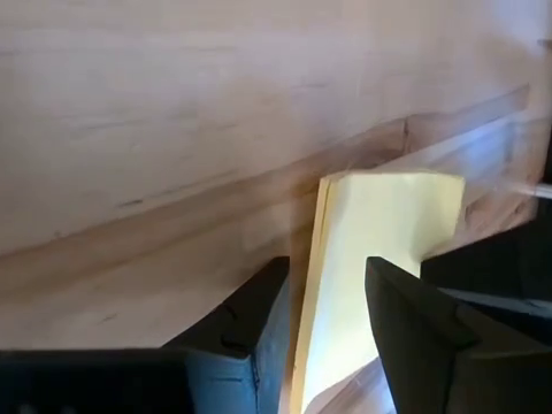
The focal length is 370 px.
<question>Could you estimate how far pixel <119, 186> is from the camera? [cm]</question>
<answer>7.0 centimeters</answer>
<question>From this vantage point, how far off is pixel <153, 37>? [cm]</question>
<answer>6.9 centimeters</answer>
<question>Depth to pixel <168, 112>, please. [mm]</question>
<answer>74 millimeters</answer>
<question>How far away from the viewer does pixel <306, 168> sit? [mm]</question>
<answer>103 millimeters</answer>
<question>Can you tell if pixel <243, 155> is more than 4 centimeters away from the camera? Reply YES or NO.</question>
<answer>YES</answer>
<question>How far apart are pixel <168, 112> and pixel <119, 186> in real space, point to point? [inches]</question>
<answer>0.7 inches</answer>
